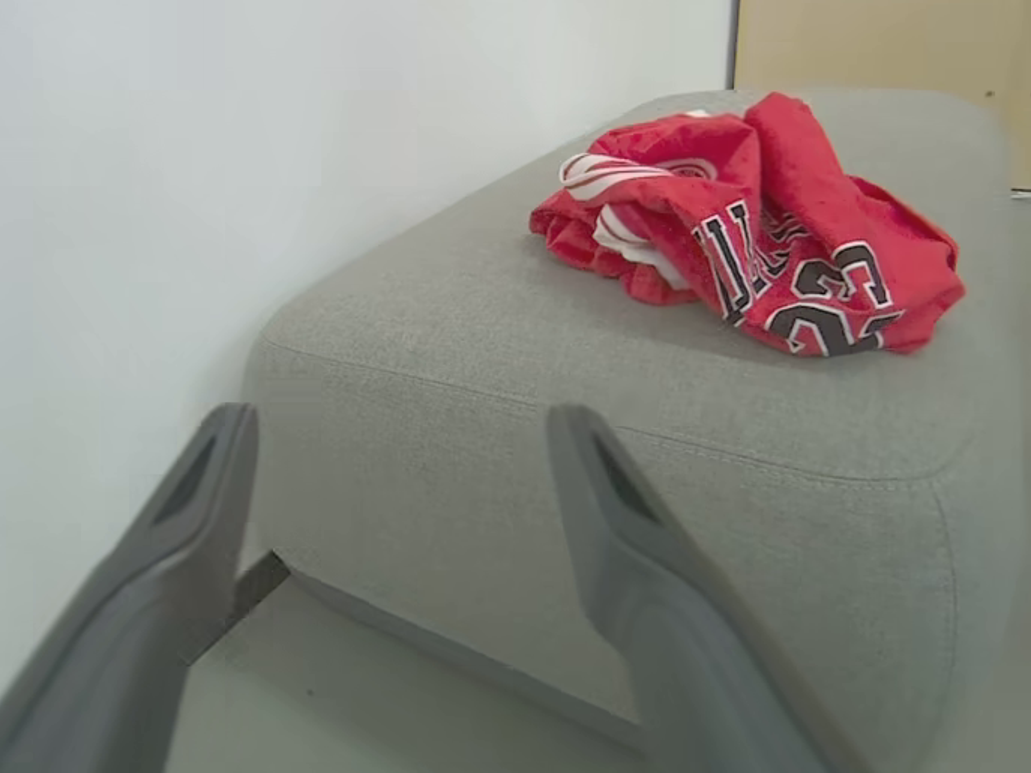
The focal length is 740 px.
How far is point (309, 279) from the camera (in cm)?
73.0
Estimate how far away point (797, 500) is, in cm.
37.2
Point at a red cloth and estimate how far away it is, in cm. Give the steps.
Location: (707, 209)
Opposite edges: (584, 153), (963, 285)
Size in pixels = sqrt((963 - 584)^2 + (285 - 153)^2) = 401 px
Actual size ≈ 24.2 cm
Distance = focal length * actual size / size in pixels = 740 * 24.2 / 401 = 44.7 cm
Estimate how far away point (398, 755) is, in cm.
58.4
